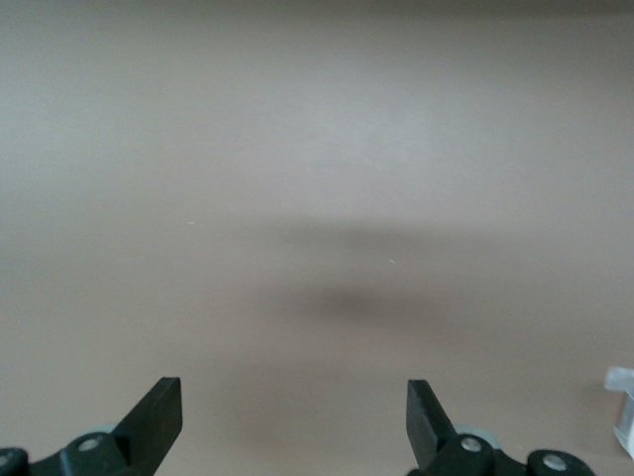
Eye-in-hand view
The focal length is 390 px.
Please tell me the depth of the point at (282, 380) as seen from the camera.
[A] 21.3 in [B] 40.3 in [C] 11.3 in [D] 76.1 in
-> [A] 21.3 in
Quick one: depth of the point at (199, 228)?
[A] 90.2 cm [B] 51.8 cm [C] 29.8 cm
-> [B] 51.8 cm
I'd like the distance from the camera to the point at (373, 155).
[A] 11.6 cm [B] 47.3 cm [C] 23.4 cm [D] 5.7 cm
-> [B] 47.3 cm
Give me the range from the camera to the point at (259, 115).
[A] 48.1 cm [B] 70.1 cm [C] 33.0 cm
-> [A] 48.1 cm
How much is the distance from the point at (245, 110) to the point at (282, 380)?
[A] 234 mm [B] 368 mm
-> [B] 368 mm
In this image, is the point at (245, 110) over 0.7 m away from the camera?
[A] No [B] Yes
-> [A] No
